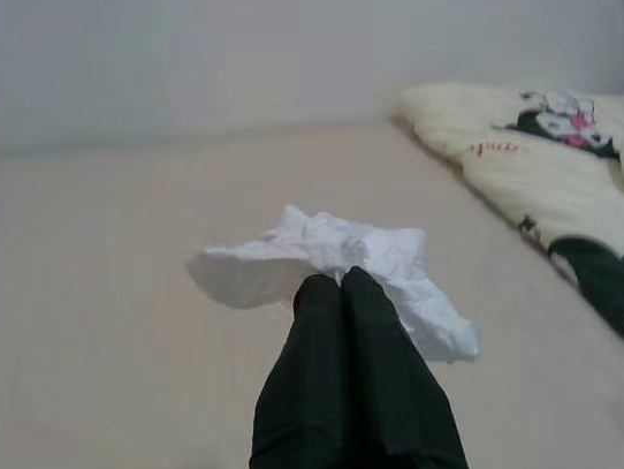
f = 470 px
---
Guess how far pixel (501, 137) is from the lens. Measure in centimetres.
73.1 centimetres

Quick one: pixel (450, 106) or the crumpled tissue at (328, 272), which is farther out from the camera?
Pixel (450, 106)

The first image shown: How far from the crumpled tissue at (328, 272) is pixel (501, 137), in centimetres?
69.7 centimetres

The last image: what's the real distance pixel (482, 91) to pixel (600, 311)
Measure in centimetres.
50.4 centimetres

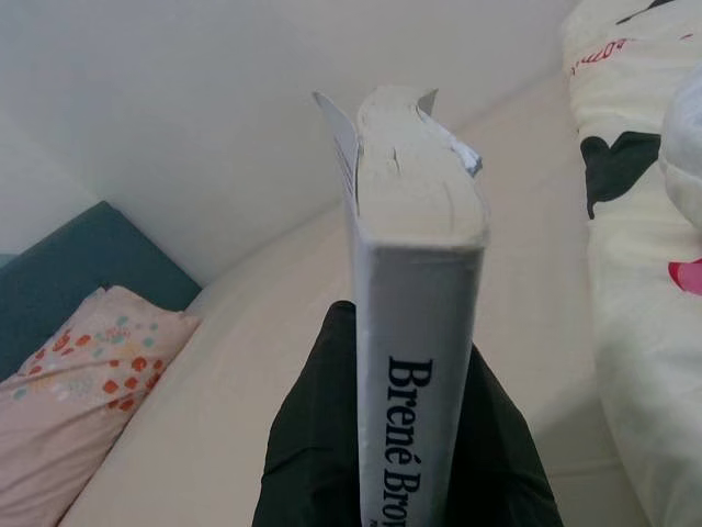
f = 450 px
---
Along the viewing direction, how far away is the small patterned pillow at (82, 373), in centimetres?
96.8 centimetres

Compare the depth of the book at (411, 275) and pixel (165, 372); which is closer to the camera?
The book at (411, 275)

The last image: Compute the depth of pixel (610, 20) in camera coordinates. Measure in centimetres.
64.7 centimetres

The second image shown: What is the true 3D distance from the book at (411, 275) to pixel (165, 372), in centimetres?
103.2 centimetres

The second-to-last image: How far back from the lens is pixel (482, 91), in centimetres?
85.4 centimetres

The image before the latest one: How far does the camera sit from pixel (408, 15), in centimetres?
83.8 centimetres

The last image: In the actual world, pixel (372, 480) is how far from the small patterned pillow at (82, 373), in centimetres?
110.6 centimetres

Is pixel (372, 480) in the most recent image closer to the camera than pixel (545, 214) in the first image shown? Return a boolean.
True

